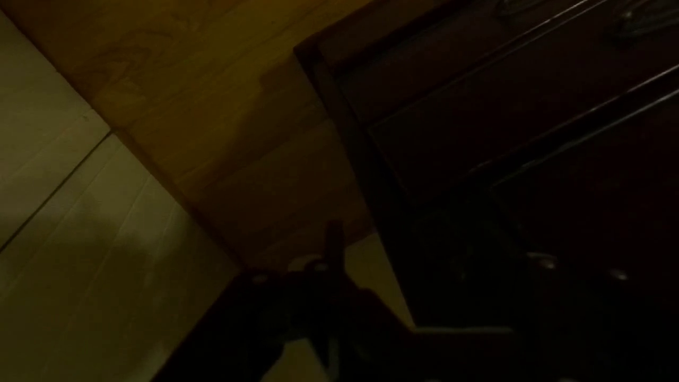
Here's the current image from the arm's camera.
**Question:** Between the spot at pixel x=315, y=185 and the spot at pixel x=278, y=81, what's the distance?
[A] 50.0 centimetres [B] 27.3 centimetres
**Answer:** B

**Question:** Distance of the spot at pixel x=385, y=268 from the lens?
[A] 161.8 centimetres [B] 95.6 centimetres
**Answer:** B

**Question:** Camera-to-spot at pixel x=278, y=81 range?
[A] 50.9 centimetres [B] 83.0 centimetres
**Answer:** B

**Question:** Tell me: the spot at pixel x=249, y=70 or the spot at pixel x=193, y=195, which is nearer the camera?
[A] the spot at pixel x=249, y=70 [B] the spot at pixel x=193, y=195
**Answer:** A

